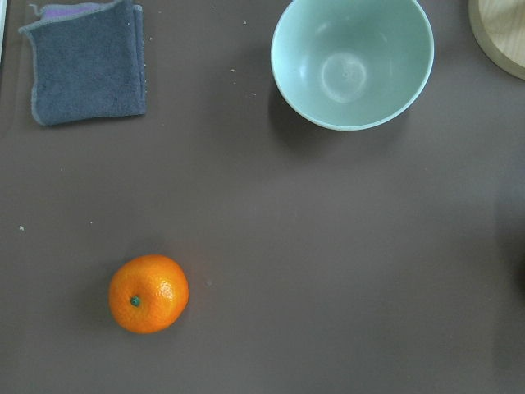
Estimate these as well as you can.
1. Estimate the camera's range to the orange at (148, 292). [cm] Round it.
34 centimetres
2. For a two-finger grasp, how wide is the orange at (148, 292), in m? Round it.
0.07 metres
